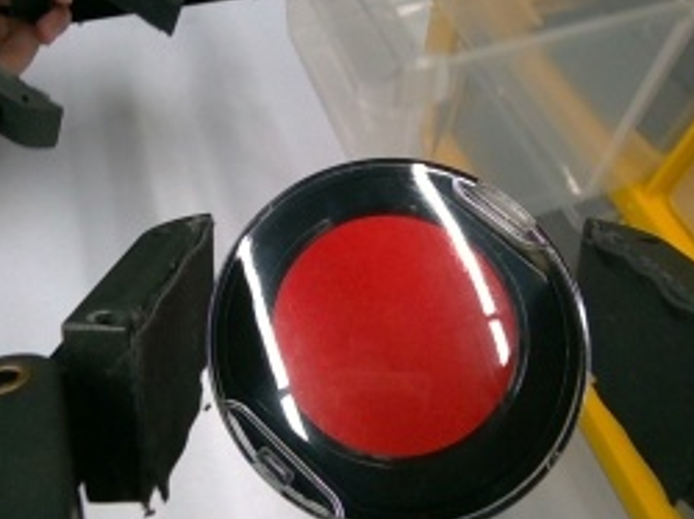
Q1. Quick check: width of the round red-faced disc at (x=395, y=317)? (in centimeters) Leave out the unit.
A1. 3.2

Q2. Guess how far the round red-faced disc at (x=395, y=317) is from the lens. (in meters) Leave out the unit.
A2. 0.083

